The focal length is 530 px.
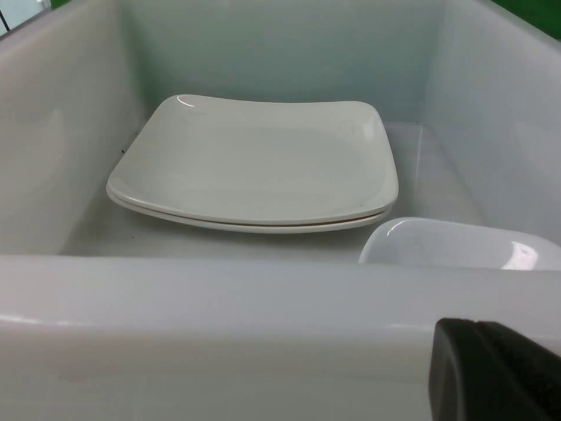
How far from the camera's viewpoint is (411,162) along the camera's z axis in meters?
0.52

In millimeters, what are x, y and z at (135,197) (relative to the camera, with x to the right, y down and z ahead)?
(-111, -10, 403)

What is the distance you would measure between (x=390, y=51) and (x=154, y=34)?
0.25 m

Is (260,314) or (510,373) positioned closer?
(510,373)

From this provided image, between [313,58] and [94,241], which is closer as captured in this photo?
[94,241]

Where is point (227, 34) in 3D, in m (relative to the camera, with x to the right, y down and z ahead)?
(-0.057, -0.189, 0.569)

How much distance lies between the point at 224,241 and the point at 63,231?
0.12m

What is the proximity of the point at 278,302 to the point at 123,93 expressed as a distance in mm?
442

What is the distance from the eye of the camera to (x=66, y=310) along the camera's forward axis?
0.448ft

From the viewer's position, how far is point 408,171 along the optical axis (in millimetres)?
509

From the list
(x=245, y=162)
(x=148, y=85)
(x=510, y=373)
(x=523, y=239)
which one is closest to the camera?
(x=510, y=373)

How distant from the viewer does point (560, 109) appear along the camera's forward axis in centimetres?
34.5

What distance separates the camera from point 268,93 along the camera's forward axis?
0.60 m

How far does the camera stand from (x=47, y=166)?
373 mm

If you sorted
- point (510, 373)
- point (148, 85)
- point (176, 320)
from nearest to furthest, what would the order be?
1. point (510, 373)
2. point (176, 320)
3. point (148, 85)

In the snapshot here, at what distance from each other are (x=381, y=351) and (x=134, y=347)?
63 millimetres

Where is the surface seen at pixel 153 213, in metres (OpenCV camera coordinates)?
(-0.096, 0.002, 0.397)

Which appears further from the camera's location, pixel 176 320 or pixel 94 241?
pixel 94 241

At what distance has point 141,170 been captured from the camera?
44.6 centimetres

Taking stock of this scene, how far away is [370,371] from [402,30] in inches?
19.48

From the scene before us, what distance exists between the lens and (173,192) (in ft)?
1.41

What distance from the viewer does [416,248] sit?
0.34 meters

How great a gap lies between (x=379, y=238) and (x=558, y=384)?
0.24 metres
